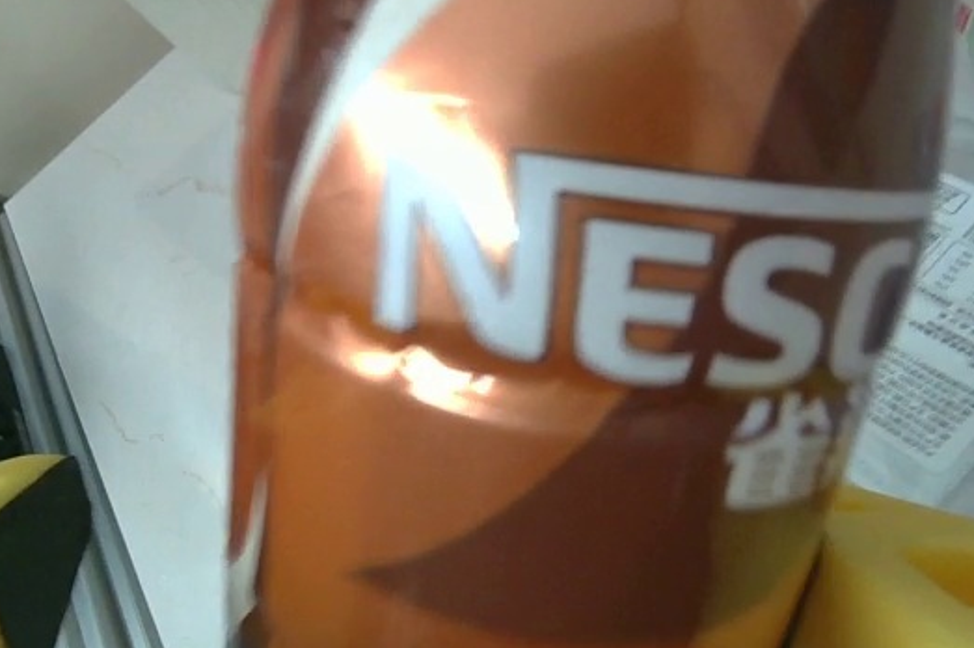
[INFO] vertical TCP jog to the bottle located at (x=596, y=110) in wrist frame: Up: 5.7 cm.
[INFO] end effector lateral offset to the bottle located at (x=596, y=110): Right: 1.4 cm.
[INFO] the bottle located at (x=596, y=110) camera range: 5.2 cm.
